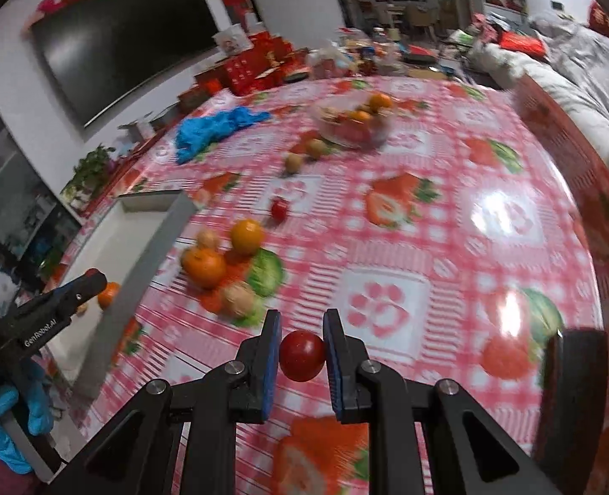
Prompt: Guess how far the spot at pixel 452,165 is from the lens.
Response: 26.6 centimetres

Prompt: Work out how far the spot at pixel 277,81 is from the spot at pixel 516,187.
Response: 244.9 centimetres

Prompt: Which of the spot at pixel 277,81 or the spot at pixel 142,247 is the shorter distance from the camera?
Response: the spot at pixel 142,247

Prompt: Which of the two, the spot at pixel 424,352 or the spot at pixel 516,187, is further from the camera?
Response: the spot at pixel 516,187

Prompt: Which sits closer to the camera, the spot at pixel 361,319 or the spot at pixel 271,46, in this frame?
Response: the spot at pixel 361,319

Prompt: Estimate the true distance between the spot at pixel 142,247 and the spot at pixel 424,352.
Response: 36.1 centimetres

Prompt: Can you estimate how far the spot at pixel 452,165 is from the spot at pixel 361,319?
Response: 22.0 centimetres

